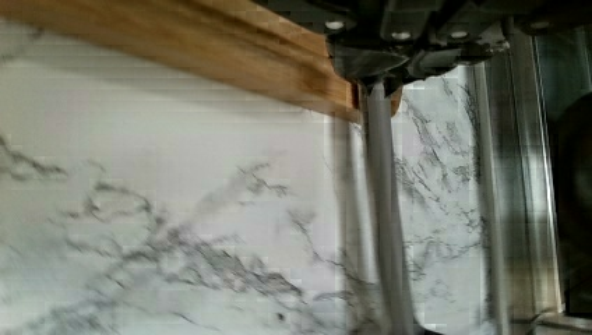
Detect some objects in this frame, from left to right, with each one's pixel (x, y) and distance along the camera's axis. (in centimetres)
- wooden board: [239, 43], 19.4 cm
- stainless steel appliance: [535, 98], 35.1 cm

